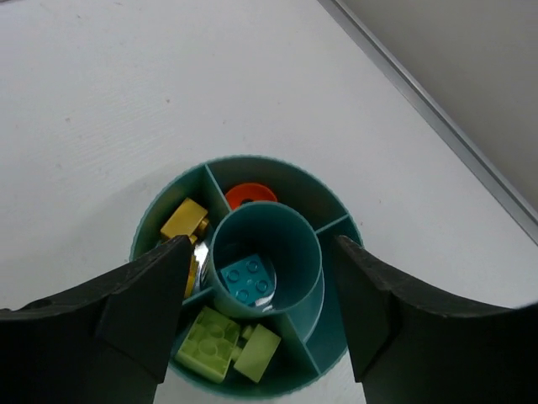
| forward gap from the jaw tips along the gripper's pointing direction to the teal brick located at (248, 279) (centimetres) | 2.9 |
| left or right from the gripper to the teal brick located at (248, 279) | left |
